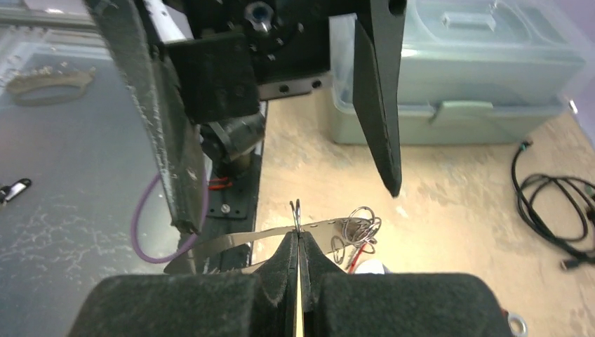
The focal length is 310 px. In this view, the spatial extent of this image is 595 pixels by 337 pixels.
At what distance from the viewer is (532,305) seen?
46.1 centimetres

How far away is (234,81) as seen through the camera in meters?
0.16

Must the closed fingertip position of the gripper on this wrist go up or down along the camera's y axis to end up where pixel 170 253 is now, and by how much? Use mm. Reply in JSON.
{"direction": "down", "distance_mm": 95}

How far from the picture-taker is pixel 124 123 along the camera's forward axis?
0.57 meters

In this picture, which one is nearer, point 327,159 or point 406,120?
point 406,120

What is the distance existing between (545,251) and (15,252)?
0.83 meters

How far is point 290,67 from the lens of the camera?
174 millimetres

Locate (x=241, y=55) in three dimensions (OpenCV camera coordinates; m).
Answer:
(-0.031, -0.058, 0.151)

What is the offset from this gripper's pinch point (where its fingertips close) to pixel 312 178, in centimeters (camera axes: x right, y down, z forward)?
(1.9, -1.5, 40.2)

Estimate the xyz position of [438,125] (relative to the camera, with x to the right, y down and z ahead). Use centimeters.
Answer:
(23.8, -8.3, 53.2)

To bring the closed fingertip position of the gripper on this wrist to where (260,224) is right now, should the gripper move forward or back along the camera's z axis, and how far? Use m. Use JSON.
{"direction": "forward", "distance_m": 0.346}

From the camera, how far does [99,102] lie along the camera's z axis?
23.32 inches

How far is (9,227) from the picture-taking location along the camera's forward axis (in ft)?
1.48

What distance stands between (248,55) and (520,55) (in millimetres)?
486

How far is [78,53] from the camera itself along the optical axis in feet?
2.17

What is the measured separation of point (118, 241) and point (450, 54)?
565 mm

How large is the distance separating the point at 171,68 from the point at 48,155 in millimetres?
537

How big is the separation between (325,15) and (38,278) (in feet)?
1.69

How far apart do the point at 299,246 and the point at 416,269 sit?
0.42 meters

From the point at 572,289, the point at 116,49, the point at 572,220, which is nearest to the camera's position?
the point at 116,49

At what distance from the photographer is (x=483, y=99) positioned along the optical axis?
50.8cm

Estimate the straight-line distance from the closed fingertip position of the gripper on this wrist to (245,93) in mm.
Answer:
77

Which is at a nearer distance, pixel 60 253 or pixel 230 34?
pixel 230 34

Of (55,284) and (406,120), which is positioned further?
(406,120)

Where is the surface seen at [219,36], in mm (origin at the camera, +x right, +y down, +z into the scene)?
(-40, -65, 144)

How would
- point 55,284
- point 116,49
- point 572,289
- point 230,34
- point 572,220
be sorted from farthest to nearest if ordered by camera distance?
point 572,220, point 572,289, point 55,284, point 230,34, point 116,49

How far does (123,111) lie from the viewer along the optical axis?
1.924 ft
